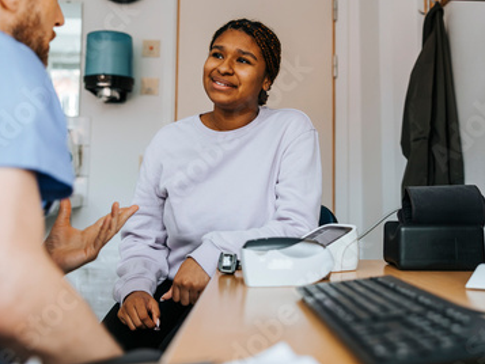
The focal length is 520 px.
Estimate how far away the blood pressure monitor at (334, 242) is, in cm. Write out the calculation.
Endpoints: (305, 238), (358, 238)
Real size ≈ 10.9 cm
Apparent size = 358 - 305 = 53 px
Distance = focal length × real size / apparent size = 520 × 10.9 / 53 = 106.9 cm
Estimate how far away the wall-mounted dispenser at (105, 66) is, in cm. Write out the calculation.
Endpoints: (108, 30), (108, 103)
Real size ≈ 38.4 cm
Apparent size = 103 - 30 = 73 px
Distance = focal length × real size / apparent size = 520 × 38.4 / 73 = 273.5 cm
